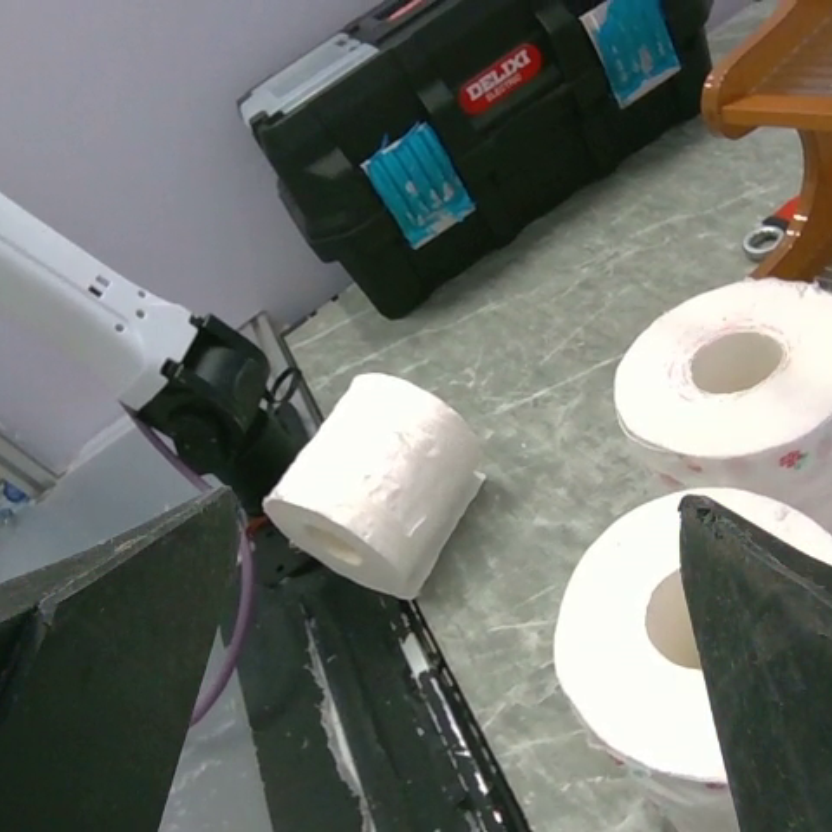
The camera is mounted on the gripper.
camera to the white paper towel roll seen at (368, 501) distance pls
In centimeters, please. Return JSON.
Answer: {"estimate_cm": 43.5}
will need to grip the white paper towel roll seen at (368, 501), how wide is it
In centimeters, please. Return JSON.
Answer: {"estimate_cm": 10.4}
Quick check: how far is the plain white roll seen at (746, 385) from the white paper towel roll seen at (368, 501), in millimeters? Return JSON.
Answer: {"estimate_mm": 218}
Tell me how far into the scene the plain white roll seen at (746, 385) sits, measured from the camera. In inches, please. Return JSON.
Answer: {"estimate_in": 13.2}
